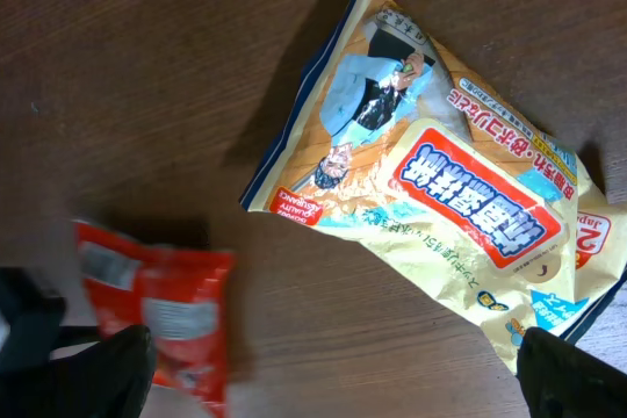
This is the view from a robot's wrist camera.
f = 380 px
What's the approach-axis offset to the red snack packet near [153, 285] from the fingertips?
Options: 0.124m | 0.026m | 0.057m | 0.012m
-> 0.124m
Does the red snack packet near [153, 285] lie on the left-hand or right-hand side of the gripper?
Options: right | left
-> left
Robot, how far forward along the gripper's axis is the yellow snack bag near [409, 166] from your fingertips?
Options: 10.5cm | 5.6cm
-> 10.5cm
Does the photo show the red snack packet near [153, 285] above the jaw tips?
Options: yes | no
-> yes
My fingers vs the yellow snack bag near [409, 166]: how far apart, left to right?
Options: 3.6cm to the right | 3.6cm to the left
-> 3.6cm to the right
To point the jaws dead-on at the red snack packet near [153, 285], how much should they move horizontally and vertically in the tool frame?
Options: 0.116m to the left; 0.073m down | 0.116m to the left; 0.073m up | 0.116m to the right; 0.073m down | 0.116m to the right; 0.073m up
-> 0.116m to the left; 0.073m down
